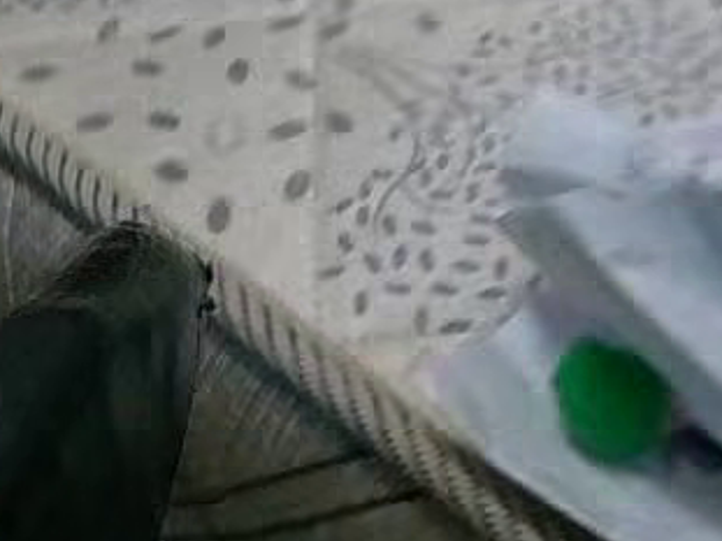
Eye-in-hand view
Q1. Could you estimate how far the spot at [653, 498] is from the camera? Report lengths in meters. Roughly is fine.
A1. 0.14 m

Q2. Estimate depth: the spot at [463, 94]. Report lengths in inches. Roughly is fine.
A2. 9 in

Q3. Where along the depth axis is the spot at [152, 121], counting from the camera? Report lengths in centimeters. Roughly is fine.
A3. 22 cm

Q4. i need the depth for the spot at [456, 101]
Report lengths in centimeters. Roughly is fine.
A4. 21 cm

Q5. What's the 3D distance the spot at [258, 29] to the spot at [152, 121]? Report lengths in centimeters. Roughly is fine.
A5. 4 cm

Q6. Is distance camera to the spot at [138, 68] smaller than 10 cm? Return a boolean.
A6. false

